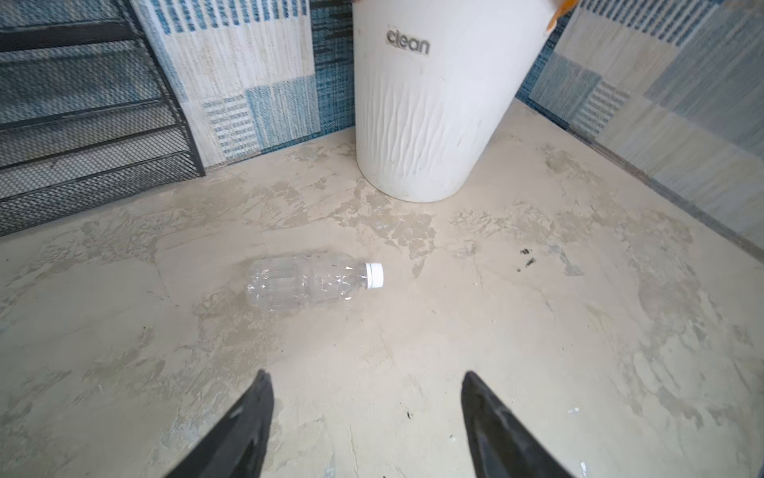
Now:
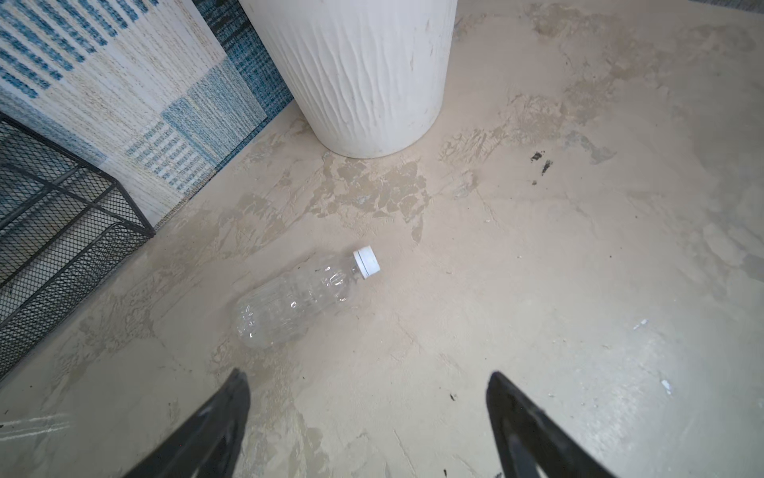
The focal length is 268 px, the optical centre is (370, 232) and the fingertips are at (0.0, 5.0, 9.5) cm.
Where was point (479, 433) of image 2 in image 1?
[423, 455]
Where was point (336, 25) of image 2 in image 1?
[421, 93]
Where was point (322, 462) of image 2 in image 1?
[274, 432]
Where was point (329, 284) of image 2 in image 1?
[340, 281]
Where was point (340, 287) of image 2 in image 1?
[348, 287]
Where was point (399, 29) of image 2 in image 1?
[461, 115]
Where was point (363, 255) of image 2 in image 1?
[374, 269]
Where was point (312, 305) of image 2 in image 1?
[319, 293]
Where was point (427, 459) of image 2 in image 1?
[371, 462]
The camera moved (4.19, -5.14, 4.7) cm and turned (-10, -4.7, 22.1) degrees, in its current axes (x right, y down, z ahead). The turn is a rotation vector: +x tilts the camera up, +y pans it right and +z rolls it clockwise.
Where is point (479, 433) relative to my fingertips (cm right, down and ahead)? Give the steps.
Same point in image 1: (423, 455)
Lens distortion: small
Corrected for the turn = (423, 455) rotated by (10, 4.7, -22.1) degrees = (505, 356)
Disparity in y = 356 - 433 = -77 px
Pixels from centre = 356 - 232 = 124 px
Depth = (focal length · move down - pixels from centre · move ahead) / disparity = (268 · (-5.14) - 124 · 4.7) / (-77) = (-1377.52 - 582.8) / (-77) = -1960.32 / (-77) = 25.5 cm
Right of the camera ≈ 10.5 cm
Down from the camera ≈ 18.0 cm
Offset = (right, down, depth) - fingertips = (10.5, 18.0, 25.5) - (0.0, 5.0, 9.5) = (10.5, 13.0, 16.0) cm
Would closing now pinch that exact spot? no
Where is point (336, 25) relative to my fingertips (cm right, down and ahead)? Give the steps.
Same point in image 1: (421, 93)
Lens distortion: small, but non-square pixels can throw off triangulation
Depth ≈ 23.3 cm
Right of the camera ≈ -2.9 cm
Down from the camera ≈ -16.9 cm
Offset = (right, down, depth) - fingertips = (-2.9, -16.9, 23.3) - (0.0, 5.0, 9.5) = (-2.9, -21.9, 13.8) cm
Would closing now pinch that exact spot? no
